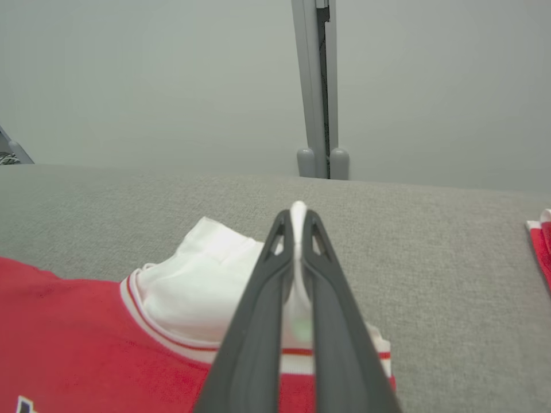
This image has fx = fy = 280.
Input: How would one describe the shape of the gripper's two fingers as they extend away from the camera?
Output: Long and tapering
Input: Tell me how far into the scene the spot at x=38, y=193 sits, measured from the camera. Measure in centimeters.
Output: about 37.4 cm
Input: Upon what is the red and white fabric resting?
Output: A grey, flat surface
Input: Distance of the spot at x=294, y=121 from the lens? Measure in centimeters.
Output: about 55.7 cm
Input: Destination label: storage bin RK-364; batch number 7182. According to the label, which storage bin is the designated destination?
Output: The designated destination is storage bin RK-364.
Input: Tell me the distance from the camera to the spot at x=530, y=126. Measure in centimeters.
Output: about 41.5 cm
Input: does the vertical post at x=318, y=86 exceed 120 cm in distance from the camera
Return a boolean.
Output: false
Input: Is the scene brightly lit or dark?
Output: Brightly lit
